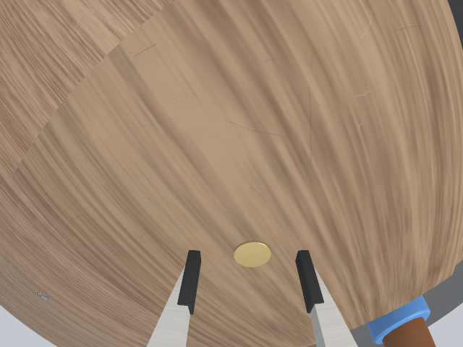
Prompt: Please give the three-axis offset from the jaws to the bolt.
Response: Your fingertips get to the bolt if you move the hand 27 centimetres to the left, 13 centimetres down and 0 centimetres forward.

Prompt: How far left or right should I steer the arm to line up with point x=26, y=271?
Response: To be in line with point x=26, y=271, the fingertips should slide 27 centimetres to the left.

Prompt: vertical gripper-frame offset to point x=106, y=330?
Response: The vertical component of point x=106, y=330's offset from the gripper axis, in the wrist image, is 19 centimetres down.

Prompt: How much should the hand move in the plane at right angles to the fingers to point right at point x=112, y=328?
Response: Getting the TCP in line with point x=112, y=328 takes 17 centimetres to the left and 18 centimetres down.

